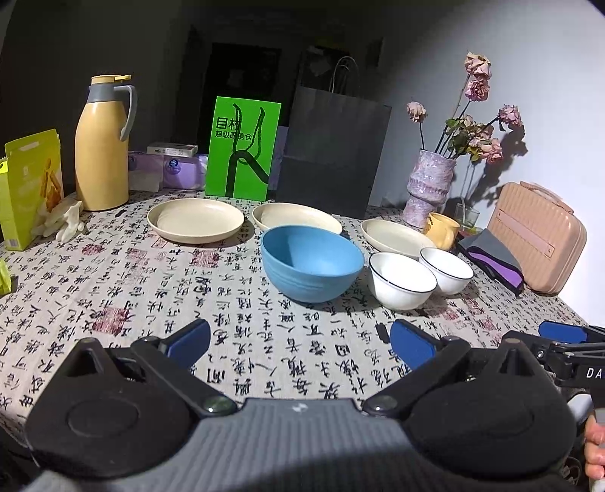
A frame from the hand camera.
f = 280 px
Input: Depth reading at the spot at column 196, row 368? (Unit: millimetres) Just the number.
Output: 264
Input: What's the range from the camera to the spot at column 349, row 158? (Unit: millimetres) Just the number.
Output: 726
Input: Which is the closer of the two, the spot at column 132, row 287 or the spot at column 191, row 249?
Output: spot at column 132, row 287
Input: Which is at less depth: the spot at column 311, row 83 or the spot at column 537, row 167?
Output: spot at column 537, row 167
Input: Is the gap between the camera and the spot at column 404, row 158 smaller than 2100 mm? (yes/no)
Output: yes
